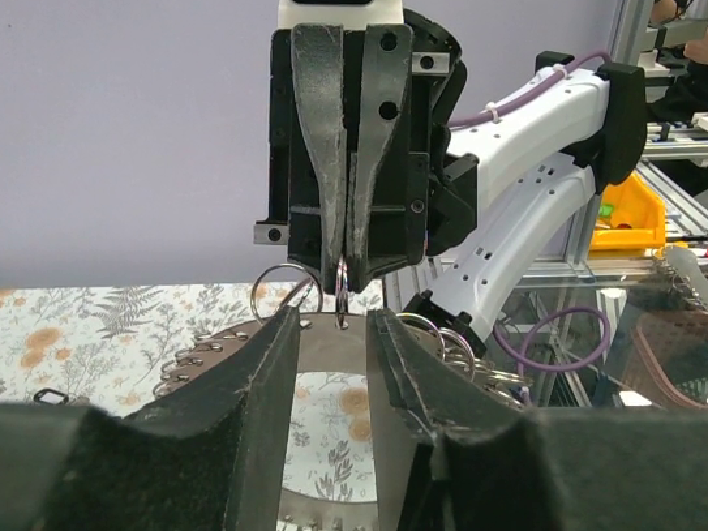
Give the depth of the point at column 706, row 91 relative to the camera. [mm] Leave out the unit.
1244
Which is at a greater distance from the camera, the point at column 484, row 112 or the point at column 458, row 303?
point at column 458, row 303
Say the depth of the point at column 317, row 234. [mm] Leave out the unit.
212
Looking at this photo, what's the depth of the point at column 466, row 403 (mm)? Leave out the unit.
80
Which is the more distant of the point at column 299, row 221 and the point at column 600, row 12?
point at column 600, row 12
